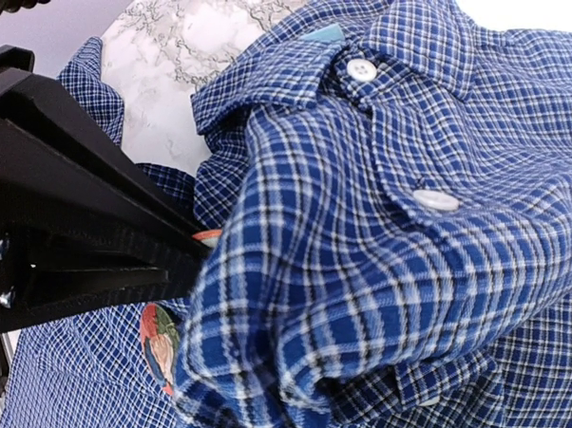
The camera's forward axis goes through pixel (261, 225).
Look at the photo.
What is the vector from the point where the gripper's fingertips close together to the white button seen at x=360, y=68? Camera axes: x right, y down, z forward. Unit: mm.

[39, -115, 25]

